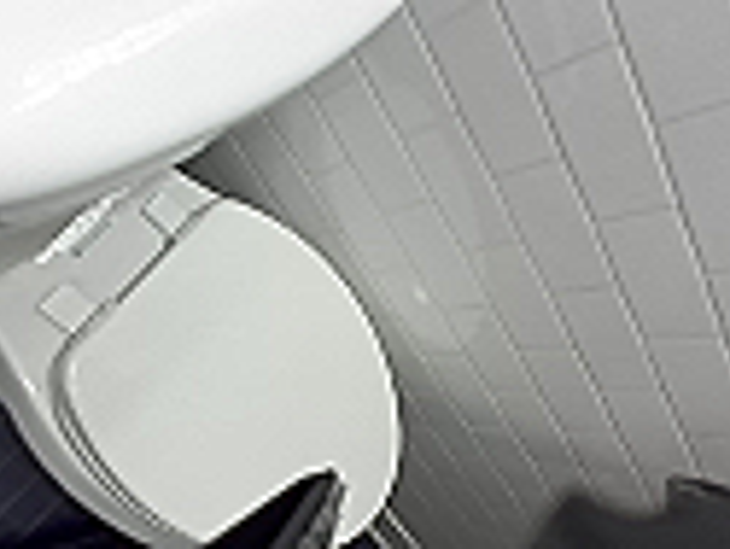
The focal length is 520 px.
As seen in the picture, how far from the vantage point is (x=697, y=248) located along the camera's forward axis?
0.452m

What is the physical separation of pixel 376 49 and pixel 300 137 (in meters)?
0.157

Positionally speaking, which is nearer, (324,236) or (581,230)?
(581,230)

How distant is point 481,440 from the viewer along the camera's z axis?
0.824 meters

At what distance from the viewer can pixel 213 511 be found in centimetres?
53.7

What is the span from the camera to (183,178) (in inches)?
24.15

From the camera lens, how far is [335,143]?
60.0cm

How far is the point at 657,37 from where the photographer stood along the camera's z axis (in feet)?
1.234

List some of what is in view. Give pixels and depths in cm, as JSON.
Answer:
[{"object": "lid", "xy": [224, 370], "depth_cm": 56.9}]

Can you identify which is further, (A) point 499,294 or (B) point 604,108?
(A) point 499,294

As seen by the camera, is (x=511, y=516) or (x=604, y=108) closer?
(x=604, y=108)

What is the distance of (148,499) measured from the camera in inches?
19.50

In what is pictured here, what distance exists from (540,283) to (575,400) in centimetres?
19.1

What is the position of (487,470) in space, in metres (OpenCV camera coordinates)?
(0.209, 0.334, 0.870)

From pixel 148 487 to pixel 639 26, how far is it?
57.1 centimetres

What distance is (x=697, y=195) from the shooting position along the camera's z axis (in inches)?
16.75

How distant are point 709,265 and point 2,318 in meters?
0.628

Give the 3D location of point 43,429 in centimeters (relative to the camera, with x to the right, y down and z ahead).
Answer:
(-28.8, 14.0, 48.2)
